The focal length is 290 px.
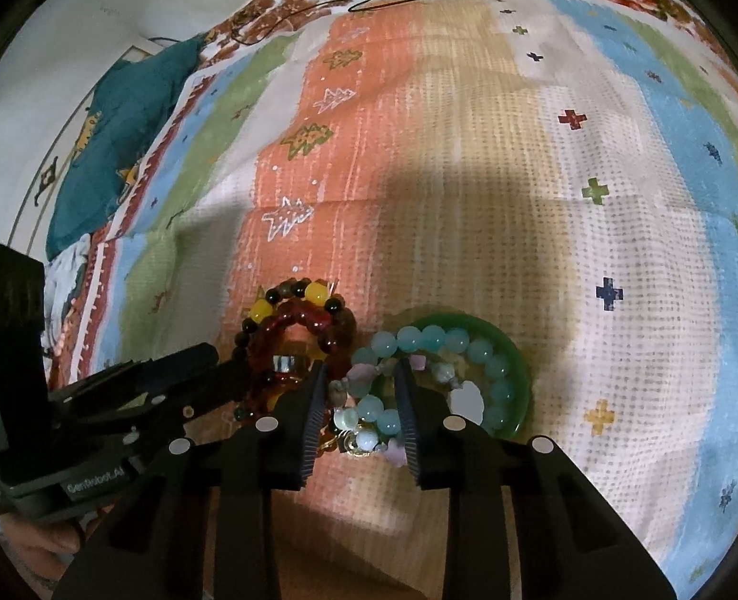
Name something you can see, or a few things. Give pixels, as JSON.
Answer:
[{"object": "black cord", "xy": [413, 0]}, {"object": "green bangle", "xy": [513, 355]}, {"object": "pale blue bead bracelet", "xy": [433, 341]}, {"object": "teal pillow", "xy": [123, 145]}]

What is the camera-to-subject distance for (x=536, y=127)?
13.6 centimetres

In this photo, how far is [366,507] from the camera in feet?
0.39

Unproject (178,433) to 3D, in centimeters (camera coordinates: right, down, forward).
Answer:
(-7.6, 5.3, 9.0)

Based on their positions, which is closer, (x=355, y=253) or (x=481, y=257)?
(x=481, y=257)

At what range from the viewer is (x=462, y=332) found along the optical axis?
0.12 meters

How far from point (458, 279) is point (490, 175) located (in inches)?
2.52

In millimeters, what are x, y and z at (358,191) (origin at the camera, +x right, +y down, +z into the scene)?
(-6, -66, 171)

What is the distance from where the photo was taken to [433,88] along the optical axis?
0.571 feet

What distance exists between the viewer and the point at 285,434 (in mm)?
73

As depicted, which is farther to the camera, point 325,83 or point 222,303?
point 325,83

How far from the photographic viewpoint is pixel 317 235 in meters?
0.17

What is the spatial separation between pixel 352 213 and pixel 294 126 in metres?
0.12

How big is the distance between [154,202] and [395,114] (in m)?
0.33

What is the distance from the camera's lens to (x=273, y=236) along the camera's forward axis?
0.608 ft

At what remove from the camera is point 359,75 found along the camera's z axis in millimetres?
213

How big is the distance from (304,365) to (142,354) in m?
0.19

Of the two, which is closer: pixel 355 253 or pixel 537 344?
pixel 537 344
